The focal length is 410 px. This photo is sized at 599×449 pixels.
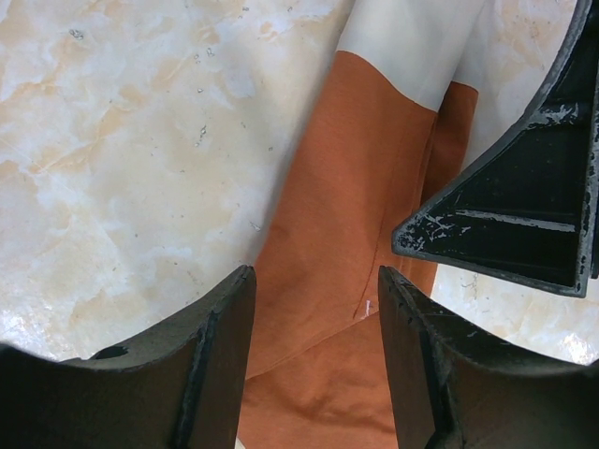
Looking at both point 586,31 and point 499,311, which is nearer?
point 586,31

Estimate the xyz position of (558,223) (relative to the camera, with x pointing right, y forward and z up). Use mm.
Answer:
(95, 144, 1)

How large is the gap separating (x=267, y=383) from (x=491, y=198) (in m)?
0.134

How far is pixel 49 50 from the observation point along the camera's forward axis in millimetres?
182

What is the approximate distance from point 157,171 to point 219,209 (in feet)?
0.110

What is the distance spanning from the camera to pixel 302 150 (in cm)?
19.7

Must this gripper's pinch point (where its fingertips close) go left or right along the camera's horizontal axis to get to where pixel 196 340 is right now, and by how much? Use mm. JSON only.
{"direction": "left", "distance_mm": 27}

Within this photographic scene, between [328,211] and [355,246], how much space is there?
0.073 feet

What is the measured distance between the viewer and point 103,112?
18.8cm

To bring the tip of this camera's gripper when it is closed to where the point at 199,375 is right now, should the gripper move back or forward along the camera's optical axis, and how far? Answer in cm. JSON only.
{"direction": "back", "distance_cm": 6.7}

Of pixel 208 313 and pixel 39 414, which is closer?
pixel 39 414

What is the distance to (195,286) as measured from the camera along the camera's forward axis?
20.0cm

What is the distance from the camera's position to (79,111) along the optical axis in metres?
0.186

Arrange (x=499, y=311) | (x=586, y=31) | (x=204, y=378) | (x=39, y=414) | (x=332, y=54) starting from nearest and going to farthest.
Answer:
(x=39, y=414) < (x=204, y=378) < (x=586, y=31) < (x=332, y=54) < (x=499, y=311)

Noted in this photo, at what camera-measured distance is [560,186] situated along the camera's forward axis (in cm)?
14.3

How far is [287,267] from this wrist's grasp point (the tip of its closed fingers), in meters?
0.047

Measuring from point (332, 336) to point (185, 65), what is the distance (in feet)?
0.497

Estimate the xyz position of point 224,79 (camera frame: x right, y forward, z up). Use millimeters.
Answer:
(-37, 199, 71)

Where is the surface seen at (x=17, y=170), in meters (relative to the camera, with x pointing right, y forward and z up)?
(-0.124, 0.182, 0.024)

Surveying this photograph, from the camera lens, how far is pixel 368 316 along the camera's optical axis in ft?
0.692

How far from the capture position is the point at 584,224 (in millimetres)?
131

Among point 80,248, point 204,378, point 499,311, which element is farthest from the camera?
point 499,311

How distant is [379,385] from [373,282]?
0.186 feet

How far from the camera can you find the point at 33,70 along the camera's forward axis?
0.181m

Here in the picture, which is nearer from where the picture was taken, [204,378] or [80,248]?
[204,378]

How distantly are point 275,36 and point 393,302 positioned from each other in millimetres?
150

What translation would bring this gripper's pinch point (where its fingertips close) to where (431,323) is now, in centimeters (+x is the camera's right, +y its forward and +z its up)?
(2.5, -5.6, -0.4)
